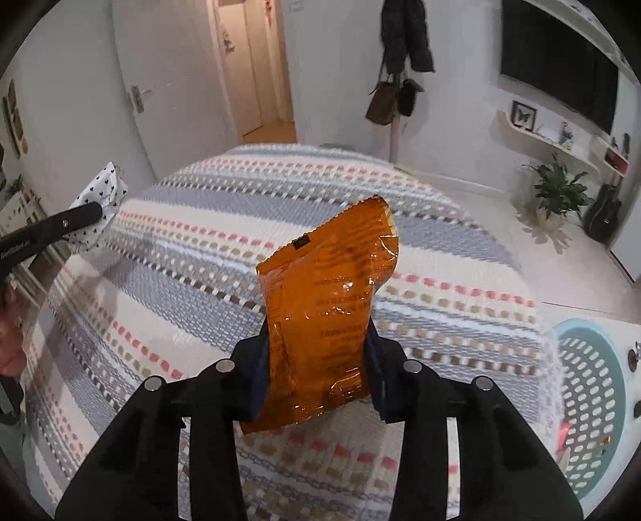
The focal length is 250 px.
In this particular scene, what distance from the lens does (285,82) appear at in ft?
8.225

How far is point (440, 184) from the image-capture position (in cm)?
157.3

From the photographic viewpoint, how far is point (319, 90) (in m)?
1.373

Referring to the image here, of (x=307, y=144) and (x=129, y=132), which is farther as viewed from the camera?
(x=307, y=144)

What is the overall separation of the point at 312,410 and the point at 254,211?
19.0cm

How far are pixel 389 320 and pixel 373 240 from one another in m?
0.067

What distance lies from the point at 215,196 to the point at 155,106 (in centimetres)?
158.9

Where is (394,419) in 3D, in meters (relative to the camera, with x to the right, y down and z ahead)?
(0.023, 0.050, 0.063)

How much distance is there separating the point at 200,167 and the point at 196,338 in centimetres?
26.9

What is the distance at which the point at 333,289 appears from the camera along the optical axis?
100 mm

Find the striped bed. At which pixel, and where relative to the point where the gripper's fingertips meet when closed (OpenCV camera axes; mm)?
[200, 249], offset (-111, -47, 78)

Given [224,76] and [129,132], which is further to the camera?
[224,76]

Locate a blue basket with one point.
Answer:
[593,360]

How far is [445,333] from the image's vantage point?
14.0 cm

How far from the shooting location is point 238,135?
2.220m

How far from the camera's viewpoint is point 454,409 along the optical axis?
2.38 inches

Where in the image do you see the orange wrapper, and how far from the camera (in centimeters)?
(324, 312), 9.8 centimeters

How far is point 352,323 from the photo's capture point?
98mm

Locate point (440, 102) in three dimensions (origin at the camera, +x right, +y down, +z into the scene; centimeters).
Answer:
(75.4, -98.5, 117.2)

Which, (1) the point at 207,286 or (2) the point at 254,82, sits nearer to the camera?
(1) the point at 207,286
